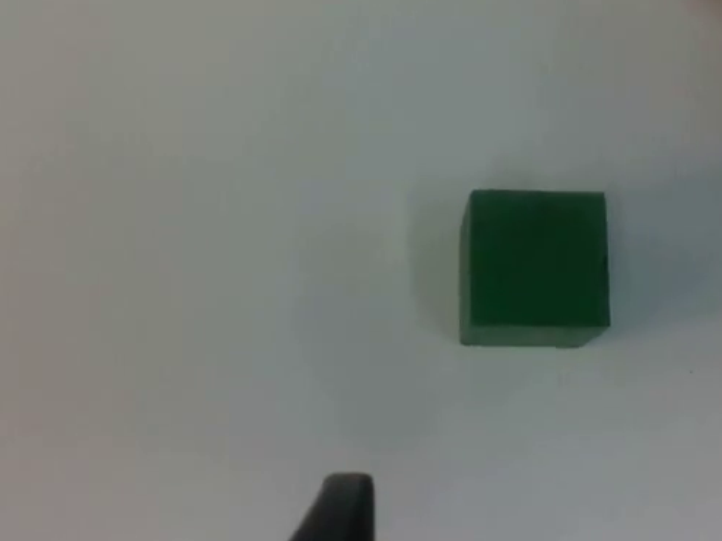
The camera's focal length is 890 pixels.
<question>If you stretched a string from the surface at [328, 111] straight to the surface at [619, 175], how long would it be? Reply in plain English.</question>
<answer>The distance is about 0.125 metres.</answer>
<question>Can you measure the surface at [589, 40] to the surface at [117, 143]? Reply in plain English.</question>
<answer>I'd say 0.207 metres.</answer>
<question>What depth would a depth sensor at the camera report for the surface at [619, 175]? Reply in plain English.</question>
<answer>The surface at [619, 175] sits about 0.371 metres away.</answer>
<question>Give me the depth of the surface at [328, 111]. Reply in plain English.</question>
<answer>Maybe 0.384 metres.</answer>
<question>how far away is the surface at [177, 146] from the camera in this shot
Reply in plain English.</question>
<answer>The depth is 0.383 metres.</answer>
<question>Judging from the image, how far is the surface at [693, 245] from the surface at [38, 216]? Reply in plain English.</question>
<answer>That's roughly 0.269 metres.</answer>
